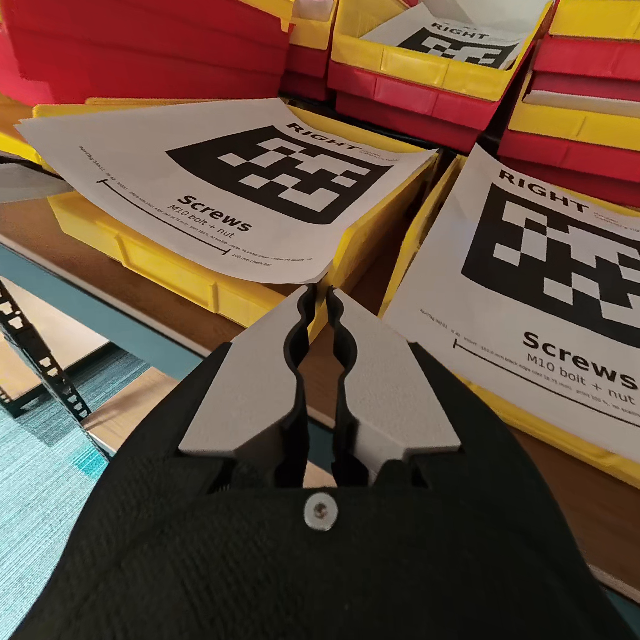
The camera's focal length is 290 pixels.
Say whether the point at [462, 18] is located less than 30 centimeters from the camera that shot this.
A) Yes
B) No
B
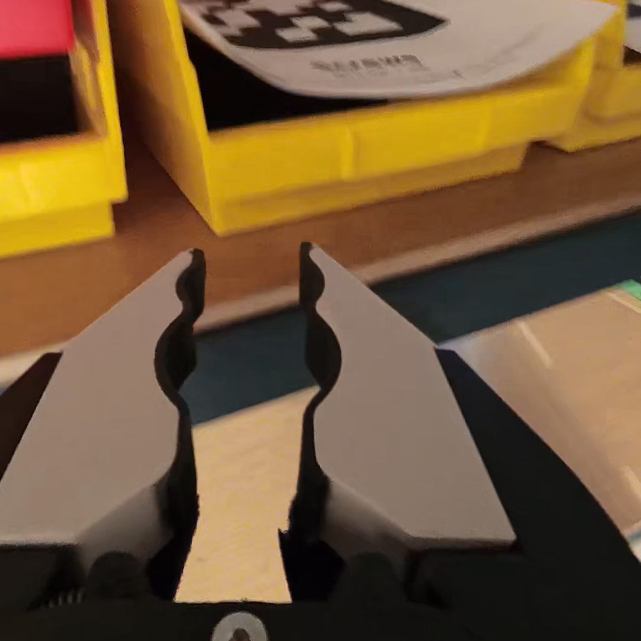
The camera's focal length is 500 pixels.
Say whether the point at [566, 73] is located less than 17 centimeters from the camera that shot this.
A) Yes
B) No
B
